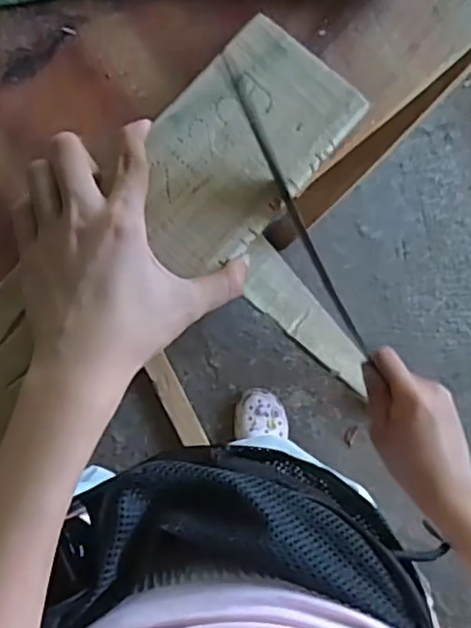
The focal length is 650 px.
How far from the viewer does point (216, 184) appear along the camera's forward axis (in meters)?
0.37

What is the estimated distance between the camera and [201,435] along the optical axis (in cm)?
123.1

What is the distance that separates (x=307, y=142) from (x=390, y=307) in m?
0.99

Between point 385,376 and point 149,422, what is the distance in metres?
0.83

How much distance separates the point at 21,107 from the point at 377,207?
1.05m

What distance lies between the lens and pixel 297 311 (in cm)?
118.3

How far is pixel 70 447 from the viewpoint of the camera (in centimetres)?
29.7

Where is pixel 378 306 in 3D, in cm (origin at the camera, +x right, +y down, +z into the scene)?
(28.8, -1.4, 132.7)

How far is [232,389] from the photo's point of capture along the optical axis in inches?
49.68

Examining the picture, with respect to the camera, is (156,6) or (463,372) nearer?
(156,6)

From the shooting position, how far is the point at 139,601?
350 mm

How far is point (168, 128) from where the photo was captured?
363 mm

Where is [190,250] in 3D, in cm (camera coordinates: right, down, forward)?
(-2.5, -3.5, 35.8)

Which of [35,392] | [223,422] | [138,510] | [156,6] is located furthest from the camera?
[223,422]

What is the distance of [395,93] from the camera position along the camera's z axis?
1.333ft

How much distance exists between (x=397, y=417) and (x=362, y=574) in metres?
0.12

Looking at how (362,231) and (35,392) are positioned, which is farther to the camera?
(362,231)

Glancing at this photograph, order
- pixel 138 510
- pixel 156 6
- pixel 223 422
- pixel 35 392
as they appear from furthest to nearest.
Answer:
pixel 223 422
pixel 156 6
pixel 138 510
pixel 35 392

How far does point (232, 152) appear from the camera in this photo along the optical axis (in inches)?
14.46

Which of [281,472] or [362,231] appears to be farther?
[362,231]

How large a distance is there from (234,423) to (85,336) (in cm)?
97.4

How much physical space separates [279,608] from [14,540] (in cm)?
13.9

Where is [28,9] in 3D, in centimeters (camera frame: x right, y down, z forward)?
(-12.0, -17.6, 38.1)
